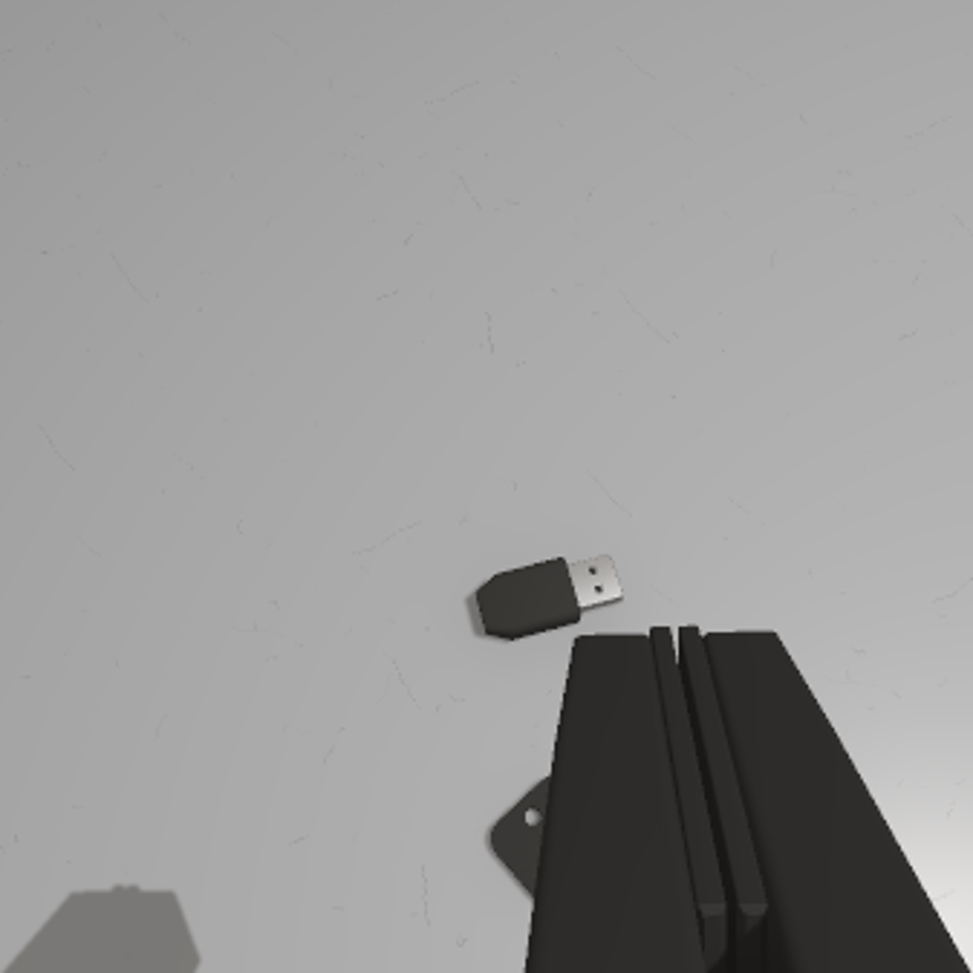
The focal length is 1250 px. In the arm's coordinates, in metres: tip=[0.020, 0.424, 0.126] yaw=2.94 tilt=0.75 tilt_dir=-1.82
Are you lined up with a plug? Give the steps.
Plug: at (547, 596)
Spot straight below the gripper: (582, 895)
Error right in the picture ≈ -0.008 m
Error up in the picture ≈ 0.070 m
Picture right, in the arm's axes = (cos(yaw), sin(yaw)) = (cos(2.94), sin(2.94)) = (-0.980, 0.200)
Picture up, in the arm's axes = (-sin(yaw), cos(yaw)) = (-0.200, -0.980)
Move = error right * picture right + error up * picture up = -0.008 * (-0.980, 0.200) + 0.070 * (-0.200, -0.980) = (-0.006, -0.070) m
New position = tip + move = (0.020, 0.424) + (-0.006, -0.070) = (0.014, 0.354) m
Length of the move = sqrt((-0.006)^2 + (-0.070)^2) = 0.070 m
Lined up (within 0.02 m)? 0.070 >= 0.02, so no
